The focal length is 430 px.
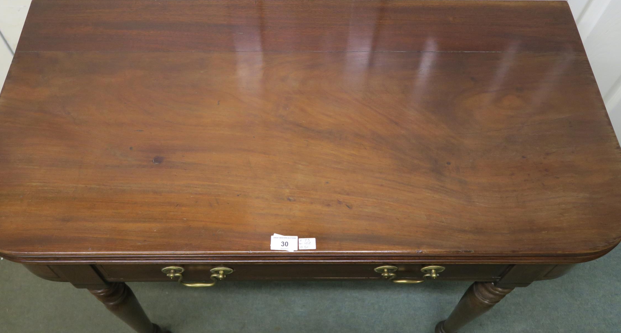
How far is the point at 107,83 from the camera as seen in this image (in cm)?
89

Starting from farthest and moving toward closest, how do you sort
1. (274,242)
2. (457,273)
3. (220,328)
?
1. (220,328)
2. (457,273)
3. (274,242)

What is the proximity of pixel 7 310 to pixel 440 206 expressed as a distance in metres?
1.35

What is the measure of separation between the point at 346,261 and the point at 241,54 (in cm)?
50

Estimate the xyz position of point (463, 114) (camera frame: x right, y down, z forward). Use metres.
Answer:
(0.30, -0.10, 0.87)

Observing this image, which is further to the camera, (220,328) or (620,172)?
(220,328)

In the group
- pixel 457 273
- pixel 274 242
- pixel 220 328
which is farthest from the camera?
pixel 220 328

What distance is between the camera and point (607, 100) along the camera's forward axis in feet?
4.61

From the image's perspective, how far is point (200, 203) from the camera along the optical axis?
2.48 ft

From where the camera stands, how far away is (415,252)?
0.73 meters

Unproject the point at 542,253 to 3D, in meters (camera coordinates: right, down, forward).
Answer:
(0.39, 0.15, 0.73)

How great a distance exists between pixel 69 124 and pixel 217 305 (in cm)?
75

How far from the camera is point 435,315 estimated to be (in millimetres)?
1347

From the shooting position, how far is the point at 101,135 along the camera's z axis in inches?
32.6

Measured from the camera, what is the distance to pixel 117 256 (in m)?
0.72

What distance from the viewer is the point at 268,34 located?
97 cm

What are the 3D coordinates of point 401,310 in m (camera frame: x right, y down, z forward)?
(0.28, 0.45, 1.36)

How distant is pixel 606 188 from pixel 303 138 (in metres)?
0.55

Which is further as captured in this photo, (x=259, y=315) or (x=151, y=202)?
(x=259, y=315)

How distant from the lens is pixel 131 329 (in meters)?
1.31

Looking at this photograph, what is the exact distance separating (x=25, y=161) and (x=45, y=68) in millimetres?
231

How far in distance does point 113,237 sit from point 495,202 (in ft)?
2.17

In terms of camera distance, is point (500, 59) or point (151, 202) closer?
point (151, 202)
